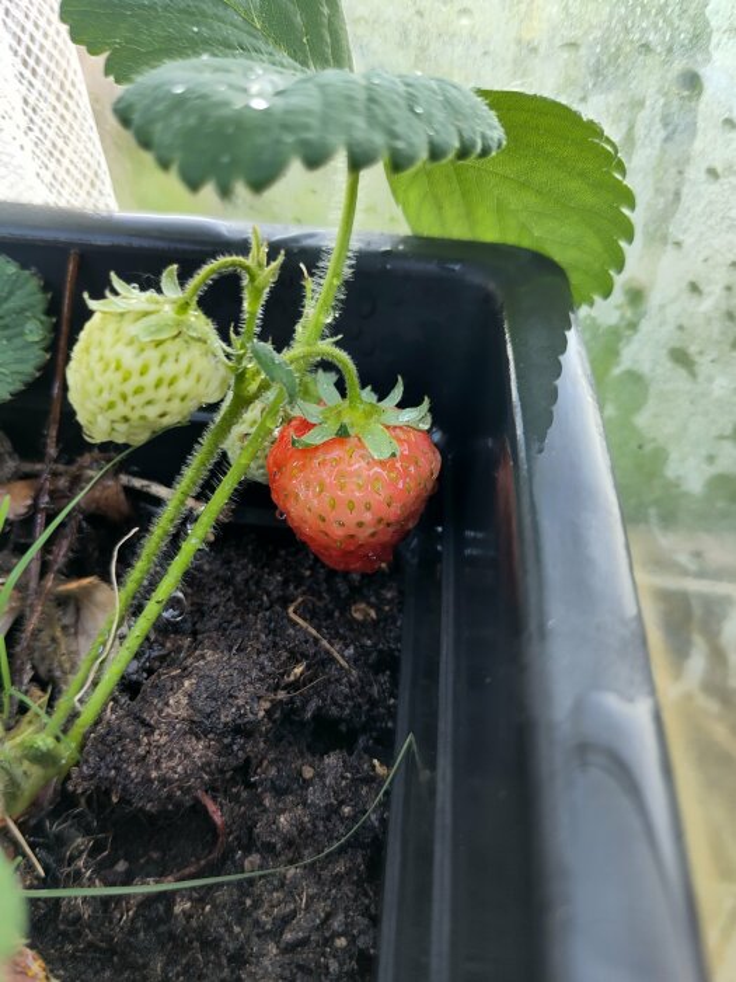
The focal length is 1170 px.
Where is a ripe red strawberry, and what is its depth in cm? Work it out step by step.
Pixel: (352, 493)
Endpoints: (271, 488), (428, 497)
Size in the image = √((428 − 271)² + (497 − 488)²) = 157 px
Actual size ≈ 3.1 cm
Depth = focal length × actual size / size in the image = 1170 × 3.1 / 157 = 23.1 cm
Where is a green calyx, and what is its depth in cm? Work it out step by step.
Pixel: (359, 417)
Endpoints: (299, 410), (431, 421)
Size in the image = √((431 − 299)² + (421 − 410)²) = 132 px
Actual size ≈ 2.7 cm
Depth = focal length × actual size / size in the image = 1170 × 2.7 / 132 = 23.9 cm
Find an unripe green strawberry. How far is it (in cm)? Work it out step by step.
Pixel: (143, 364)
Endpoints: (84, 434), (195, 305)
Size in the image = √((195 − 84)² + (434 − 305)²) = 170 px
Actual size ≈ 3.1 cm
Depth = focal length × actual size / size in the image = 1170 × 3.1 / 170 = 21.3 cm
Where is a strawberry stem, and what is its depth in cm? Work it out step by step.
Pixel: (174, 571)
Endpoints: (70, 742), (283, 392)
Size in the image = √((283 − 70)² + (742 − 392)²) = 410 px
Actual size ≈ 7.5 cm
Depth = focal length × actual size / size in the image = 1170 × 7.5 / 410 = 21.4 cm
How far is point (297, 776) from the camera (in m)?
0.232
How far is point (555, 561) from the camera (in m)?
0.178
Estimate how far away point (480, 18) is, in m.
0.313
